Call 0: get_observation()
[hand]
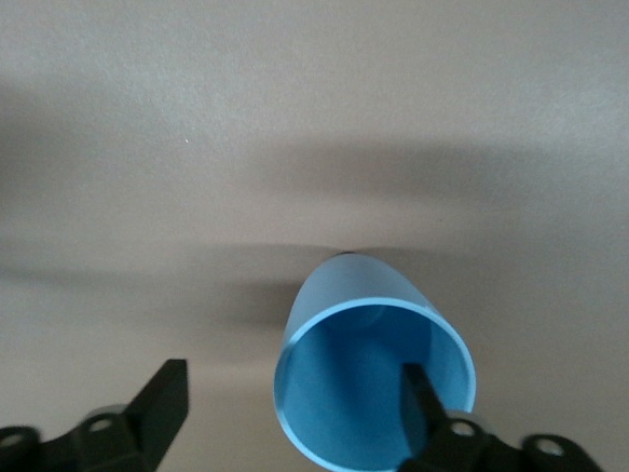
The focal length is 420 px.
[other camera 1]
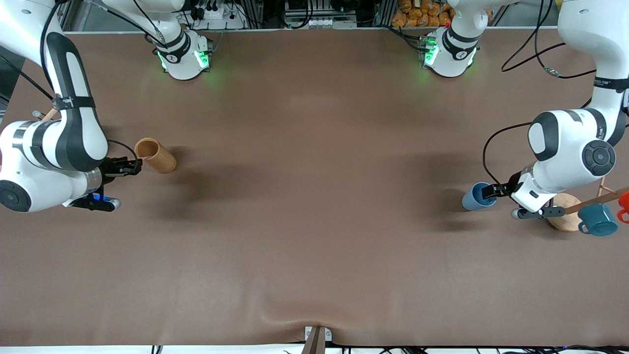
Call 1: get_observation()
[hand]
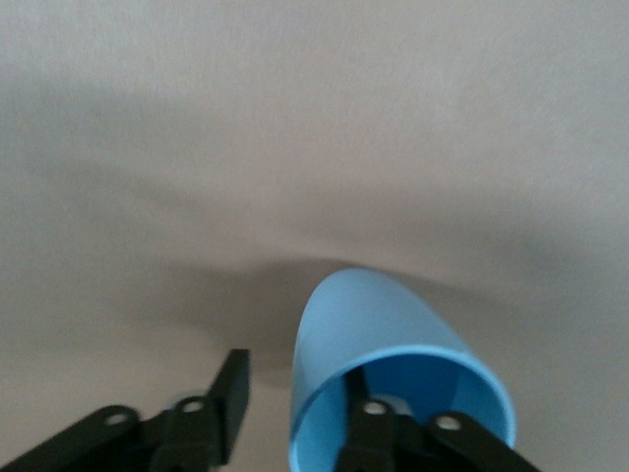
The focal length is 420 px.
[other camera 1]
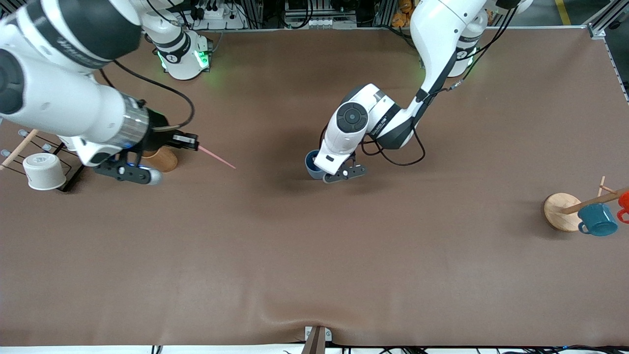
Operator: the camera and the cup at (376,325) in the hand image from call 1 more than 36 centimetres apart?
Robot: Nope.
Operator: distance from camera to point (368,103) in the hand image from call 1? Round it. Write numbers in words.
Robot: Twenty centimetres.
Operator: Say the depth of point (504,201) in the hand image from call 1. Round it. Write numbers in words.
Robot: Twenty-two centimetres.
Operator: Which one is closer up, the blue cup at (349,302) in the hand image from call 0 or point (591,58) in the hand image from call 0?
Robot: The blue cup at (349,302) in the hand image from call 0.
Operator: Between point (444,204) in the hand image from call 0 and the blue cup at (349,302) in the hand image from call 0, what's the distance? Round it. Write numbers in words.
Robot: Twelve centimetres.
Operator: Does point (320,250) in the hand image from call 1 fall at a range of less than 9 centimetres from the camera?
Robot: Nope.
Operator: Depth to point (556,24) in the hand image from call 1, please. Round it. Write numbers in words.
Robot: Twenty centimetres.
